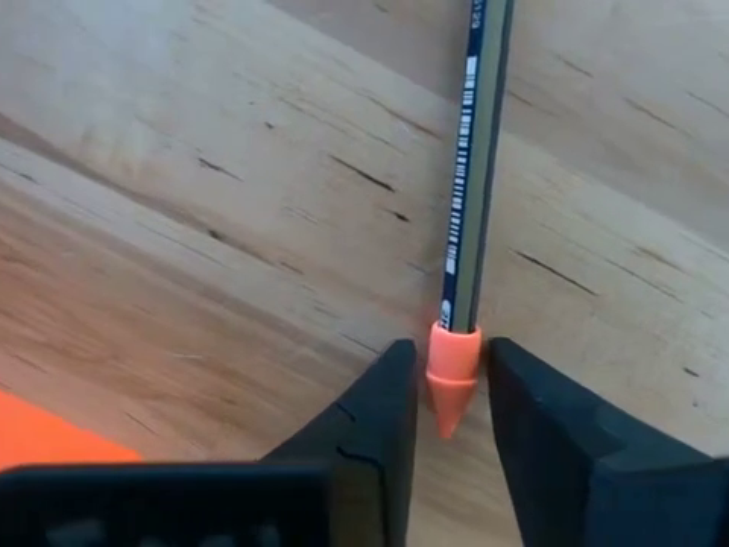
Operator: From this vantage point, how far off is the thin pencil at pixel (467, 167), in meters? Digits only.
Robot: 0.092
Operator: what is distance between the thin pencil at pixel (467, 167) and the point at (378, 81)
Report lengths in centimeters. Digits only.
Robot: 2.3
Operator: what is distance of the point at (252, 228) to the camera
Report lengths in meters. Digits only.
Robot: 0.103
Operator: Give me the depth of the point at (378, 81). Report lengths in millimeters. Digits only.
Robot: 93
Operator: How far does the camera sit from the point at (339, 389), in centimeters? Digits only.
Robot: 11.3
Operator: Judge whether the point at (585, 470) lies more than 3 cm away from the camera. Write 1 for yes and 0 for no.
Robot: 1
